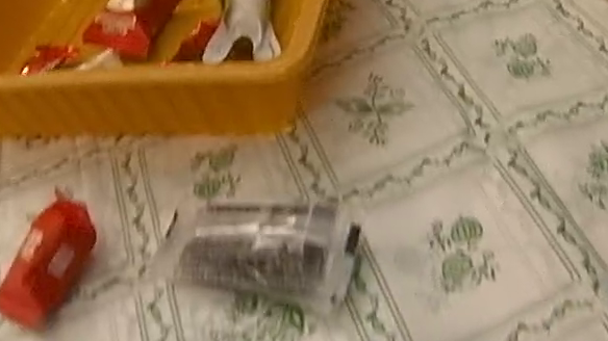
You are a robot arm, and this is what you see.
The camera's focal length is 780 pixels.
Operator: Which side of centre, left or right, is the only one the red packet at (x=47, y=263) is absent from?
(A) left
(B) right
Robot: (B)
Operator: Would cropping away the right half of the photo leave the red packet at (x=47, y=263) in it?
(A) no
(B) yes
Robot: (B)
